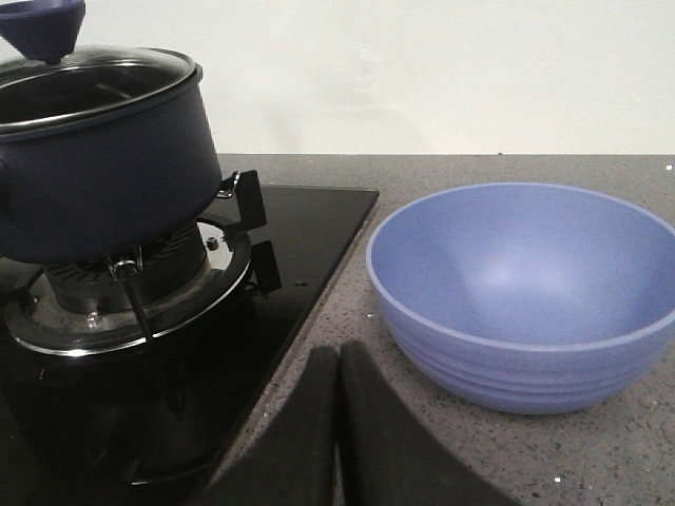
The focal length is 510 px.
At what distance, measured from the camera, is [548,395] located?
202 millimetres

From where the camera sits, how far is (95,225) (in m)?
0.292

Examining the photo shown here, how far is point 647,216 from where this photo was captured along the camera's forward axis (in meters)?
0.259

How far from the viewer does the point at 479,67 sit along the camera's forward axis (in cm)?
51.3

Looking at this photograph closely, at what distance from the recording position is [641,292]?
25.7 centimetres

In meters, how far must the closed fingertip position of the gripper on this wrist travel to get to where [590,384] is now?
0.124

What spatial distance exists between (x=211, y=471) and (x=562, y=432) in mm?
164

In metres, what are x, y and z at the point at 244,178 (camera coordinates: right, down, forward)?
(-0.075, -0.049, 0.399)

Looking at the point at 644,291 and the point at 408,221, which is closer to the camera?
the point at 644,291

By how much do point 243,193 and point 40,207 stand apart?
0.491 feet

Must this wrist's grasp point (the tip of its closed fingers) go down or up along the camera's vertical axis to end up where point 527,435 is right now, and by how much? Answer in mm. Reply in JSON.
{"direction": "down", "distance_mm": 58}

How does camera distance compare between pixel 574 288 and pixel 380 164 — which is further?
pixel 380 164

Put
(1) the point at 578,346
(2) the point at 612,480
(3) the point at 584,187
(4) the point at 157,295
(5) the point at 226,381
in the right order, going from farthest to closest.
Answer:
(3) the point at 584,187, (4) the point at 157,295, (5) the point at 226,381, (2) the point at 612,480, (1) the point at 578,346

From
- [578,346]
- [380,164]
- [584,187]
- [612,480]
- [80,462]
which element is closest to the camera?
[578,346]

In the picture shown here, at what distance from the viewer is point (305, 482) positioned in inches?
2.56

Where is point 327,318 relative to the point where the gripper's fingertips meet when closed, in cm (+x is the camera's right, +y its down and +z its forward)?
(-1.0, 1.8, 21.9)

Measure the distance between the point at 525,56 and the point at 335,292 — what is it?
309mm

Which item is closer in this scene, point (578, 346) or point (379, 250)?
point (578, 346)

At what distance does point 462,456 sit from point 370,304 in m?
0.127

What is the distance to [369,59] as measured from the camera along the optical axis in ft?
1.772

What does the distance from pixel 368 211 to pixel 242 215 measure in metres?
0.111

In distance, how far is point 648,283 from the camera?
0.832ft

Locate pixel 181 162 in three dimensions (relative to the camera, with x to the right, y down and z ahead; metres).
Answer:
(-0.098, -0.049, 0.317)

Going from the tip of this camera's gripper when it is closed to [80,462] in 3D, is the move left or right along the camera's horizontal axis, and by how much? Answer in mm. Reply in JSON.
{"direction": "left", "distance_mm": 128}

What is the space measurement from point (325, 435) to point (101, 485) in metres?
0.213

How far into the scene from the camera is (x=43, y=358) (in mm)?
325

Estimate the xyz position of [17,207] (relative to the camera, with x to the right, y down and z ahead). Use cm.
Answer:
(-17.5, -1.9, 28.1)
